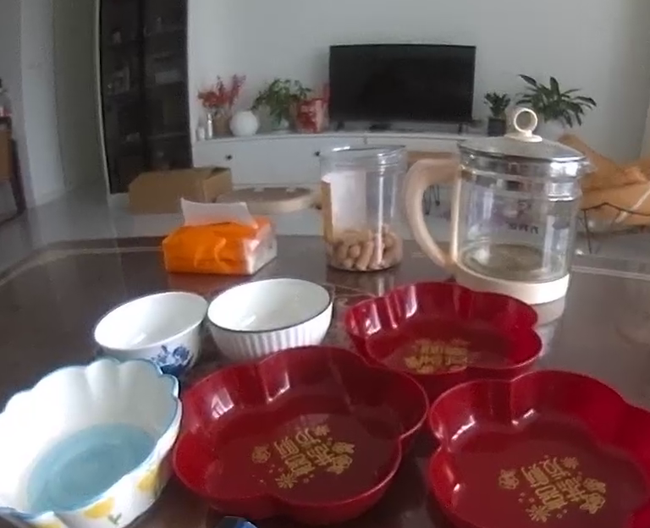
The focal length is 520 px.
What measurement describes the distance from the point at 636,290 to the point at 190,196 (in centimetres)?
286.0

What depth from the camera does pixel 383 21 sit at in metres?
2.941

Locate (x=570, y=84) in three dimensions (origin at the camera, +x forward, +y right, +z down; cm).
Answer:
(268.7, 133.7, -111.4)

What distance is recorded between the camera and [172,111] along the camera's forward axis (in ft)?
11.146

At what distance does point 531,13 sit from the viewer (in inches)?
104.38

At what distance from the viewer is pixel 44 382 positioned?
391 mm

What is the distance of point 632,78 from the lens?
254.7cm

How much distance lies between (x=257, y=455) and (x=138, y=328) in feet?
0.701

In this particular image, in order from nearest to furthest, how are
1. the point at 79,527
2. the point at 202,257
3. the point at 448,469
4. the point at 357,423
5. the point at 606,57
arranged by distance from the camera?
the point at 79,527 < the point at 448,469 < the point at 357,423 < the point at 202,257 < the point at 606,57

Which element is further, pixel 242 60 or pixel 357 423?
pixel 242 60

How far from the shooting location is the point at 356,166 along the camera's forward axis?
2.155 ft

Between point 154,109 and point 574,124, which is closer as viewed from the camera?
point 574,124

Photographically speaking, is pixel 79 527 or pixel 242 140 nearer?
pixel 79 527

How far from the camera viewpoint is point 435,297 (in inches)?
20.45

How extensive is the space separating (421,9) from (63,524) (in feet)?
10.377

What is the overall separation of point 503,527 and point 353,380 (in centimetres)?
16.8

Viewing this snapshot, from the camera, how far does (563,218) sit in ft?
1.803

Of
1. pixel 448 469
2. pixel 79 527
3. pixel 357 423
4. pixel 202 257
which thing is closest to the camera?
pixel 79 527

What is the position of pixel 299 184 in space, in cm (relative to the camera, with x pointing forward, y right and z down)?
(323.5, -17.0, -49.2)

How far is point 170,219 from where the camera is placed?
10.219 feet

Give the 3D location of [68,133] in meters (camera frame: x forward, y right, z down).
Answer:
(4.376, -2.414, -1.307)

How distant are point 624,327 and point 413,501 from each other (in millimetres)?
353

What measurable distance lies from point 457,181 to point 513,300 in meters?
0.176
